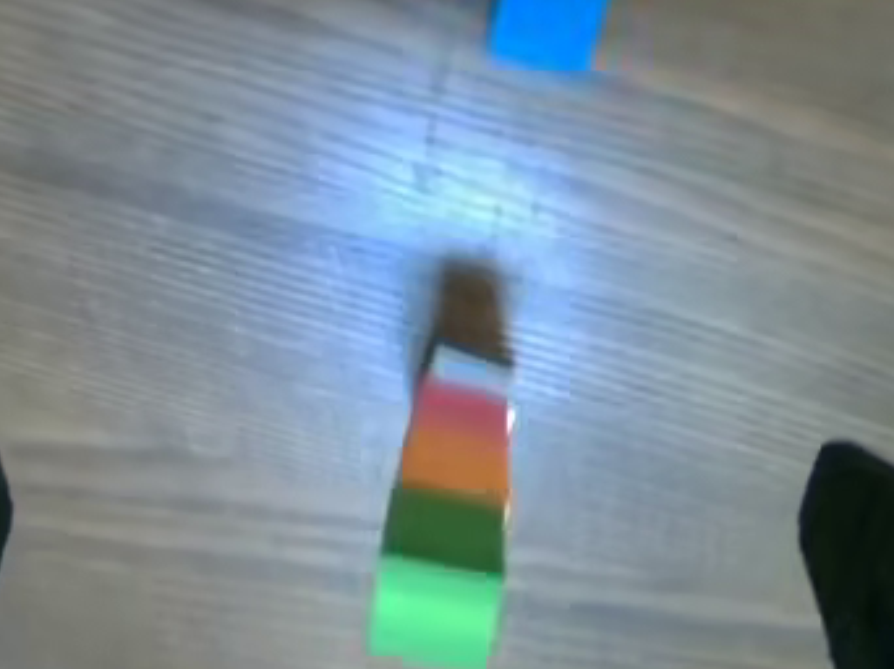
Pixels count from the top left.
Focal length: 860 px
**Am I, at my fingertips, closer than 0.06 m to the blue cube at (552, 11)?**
no

